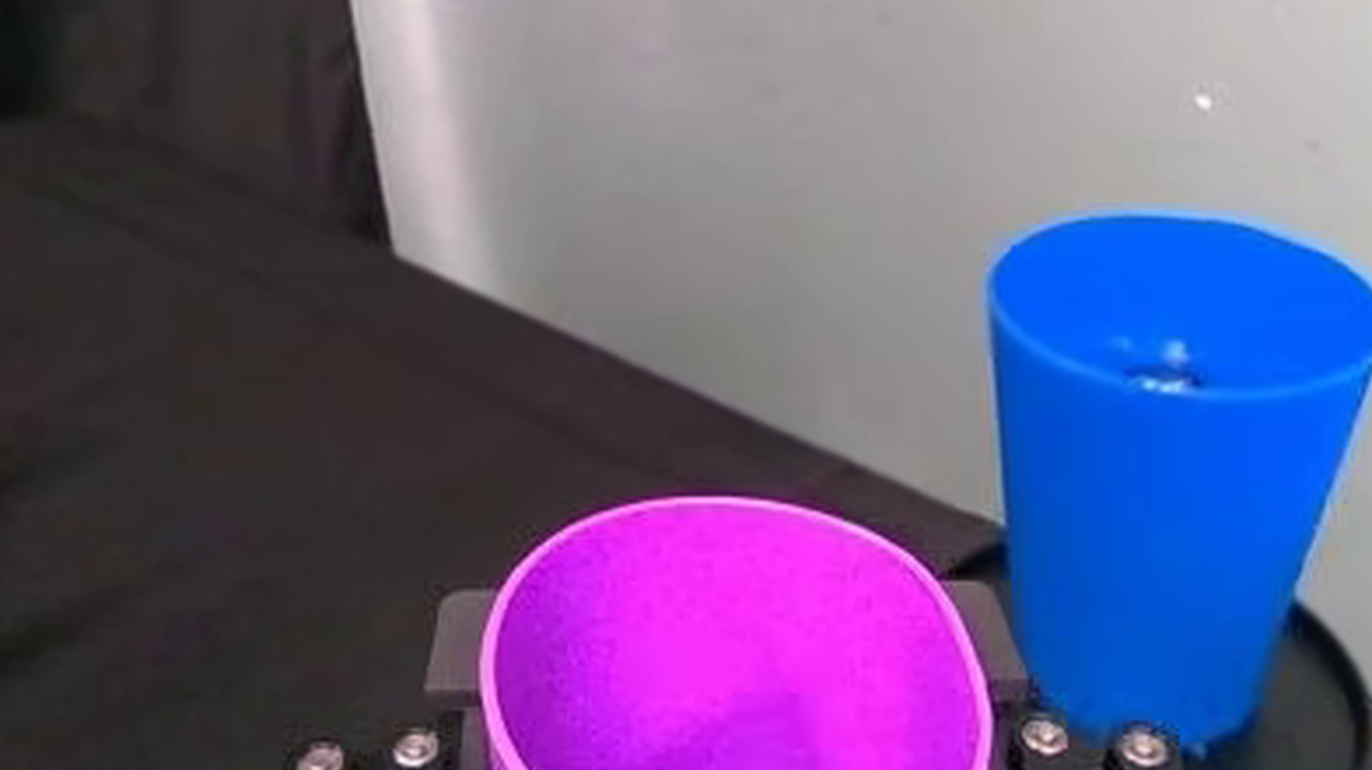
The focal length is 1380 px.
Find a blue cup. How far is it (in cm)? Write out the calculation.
Position in the image: (1244, 397)
Edges: (999, 416), (1315, 528)
Size in the image = √((1315 − 999)² + (528 − 416)²) = 335 px
True size ≈ 5.2 cm
Distance = focal length × true size / size in the image = 1380 × 5.2 / 335 = 21.4 cm
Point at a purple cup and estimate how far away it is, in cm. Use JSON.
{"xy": [733, 694], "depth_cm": 16.5}
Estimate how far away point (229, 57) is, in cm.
93.9
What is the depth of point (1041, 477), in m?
0.229
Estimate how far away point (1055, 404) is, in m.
0.218
